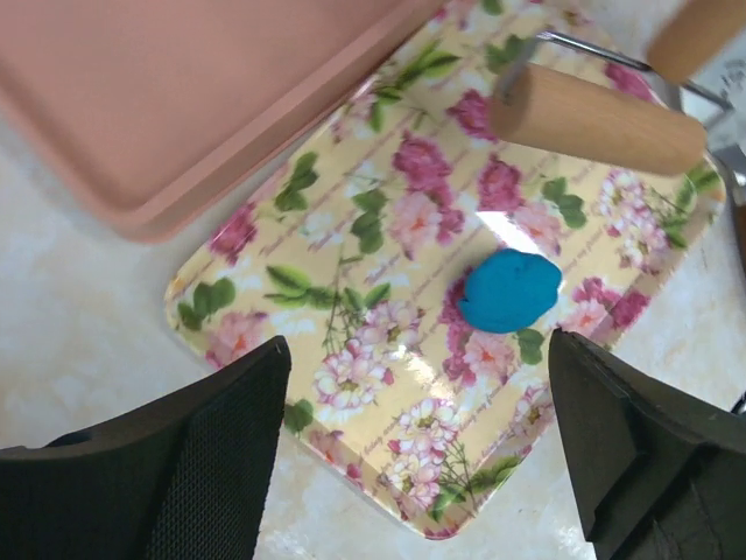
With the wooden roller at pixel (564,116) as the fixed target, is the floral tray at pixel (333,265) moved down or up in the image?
up

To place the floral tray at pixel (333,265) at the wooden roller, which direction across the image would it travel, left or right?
right

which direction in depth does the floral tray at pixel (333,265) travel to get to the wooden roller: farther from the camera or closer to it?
closer

